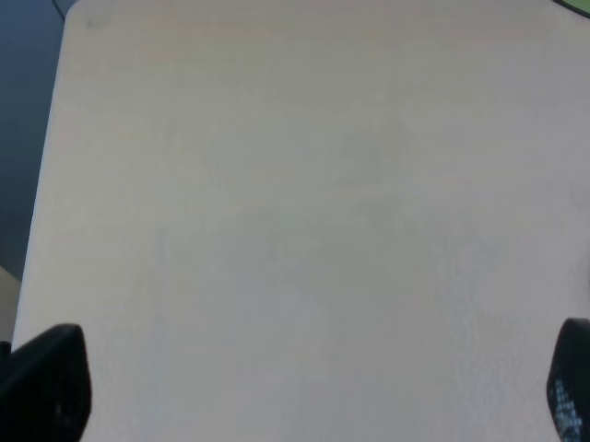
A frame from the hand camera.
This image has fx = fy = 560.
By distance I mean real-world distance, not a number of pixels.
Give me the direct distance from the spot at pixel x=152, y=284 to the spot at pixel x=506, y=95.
Straight line: 12.5 inches.

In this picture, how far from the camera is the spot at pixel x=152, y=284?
About 15.3 inches.

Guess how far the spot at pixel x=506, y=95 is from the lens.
It's roughly 18.2 inches from the lens.

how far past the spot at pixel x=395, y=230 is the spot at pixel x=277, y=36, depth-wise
4.4 inches behind.

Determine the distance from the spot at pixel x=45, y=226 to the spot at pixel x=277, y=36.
I'd say 10.3 inches.

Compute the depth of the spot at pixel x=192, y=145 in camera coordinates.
About 17.8 inches.

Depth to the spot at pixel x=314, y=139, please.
I'd say 17.8 inches.

